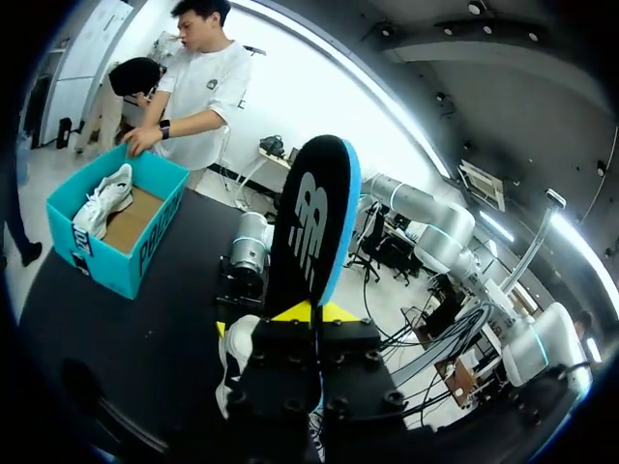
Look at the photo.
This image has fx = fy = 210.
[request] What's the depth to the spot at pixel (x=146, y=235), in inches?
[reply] 12.6
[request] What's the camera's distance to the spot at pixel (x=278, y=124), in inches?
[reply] 116.6
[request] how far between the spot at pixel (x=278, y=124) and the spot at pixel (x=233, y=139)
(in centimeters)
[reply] 76.2
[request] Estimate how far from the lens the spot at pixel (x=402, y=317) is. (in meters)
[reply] 2.861
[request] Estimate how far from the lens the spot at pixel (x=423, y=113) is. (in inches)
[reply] 123.5
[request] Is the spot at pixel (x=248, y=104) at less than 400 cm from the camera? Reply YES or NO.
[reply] YES
